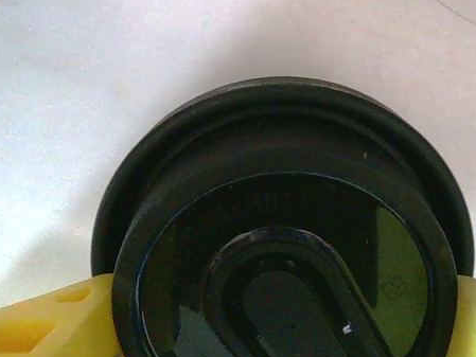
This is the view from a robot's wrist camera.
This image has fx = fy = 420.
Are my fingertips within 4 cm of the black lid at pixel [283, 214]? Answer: yes
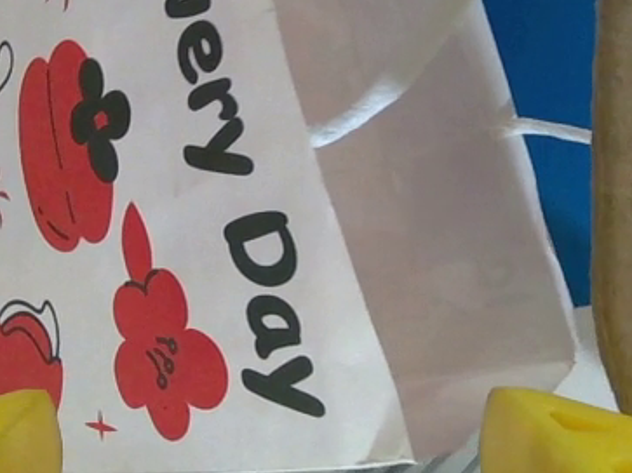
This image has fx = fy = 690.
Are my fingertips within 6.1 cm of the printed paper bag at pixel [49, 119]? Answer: no
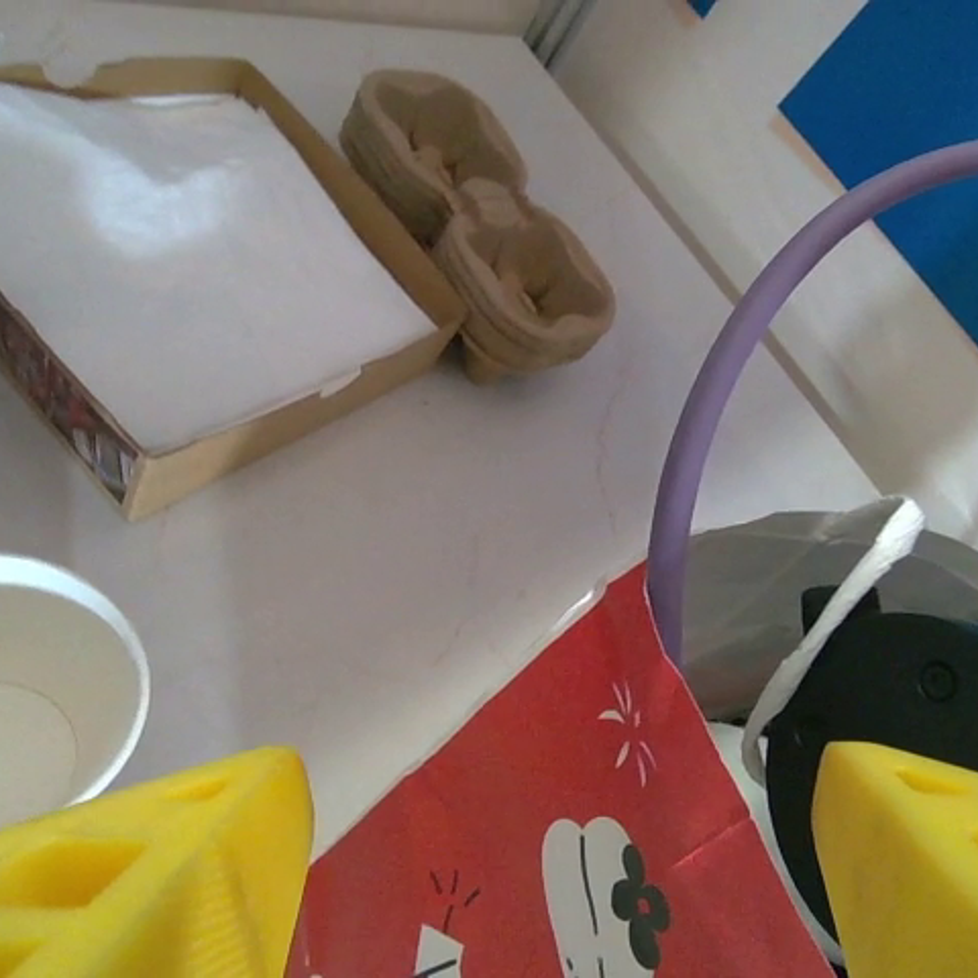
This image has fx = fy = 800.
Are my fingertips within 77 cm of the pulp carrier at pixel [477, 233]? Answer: yes
